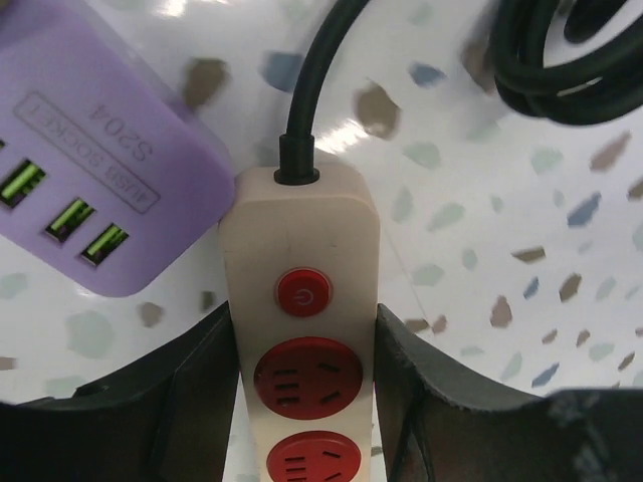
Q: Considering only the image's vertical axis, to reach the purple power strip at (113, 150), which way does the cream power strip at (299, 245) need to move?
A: Up.
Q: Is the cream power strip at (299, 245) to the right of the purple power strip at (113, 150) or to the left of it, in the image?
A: Right.
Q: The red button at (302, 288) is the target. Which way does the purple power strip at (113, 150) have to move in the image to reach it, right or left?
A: Right.
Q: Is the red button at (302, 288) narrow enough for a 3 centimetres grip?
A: Yes.
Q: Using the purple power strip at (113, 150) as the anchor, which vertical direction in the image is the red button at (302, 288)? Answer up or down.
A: Down.
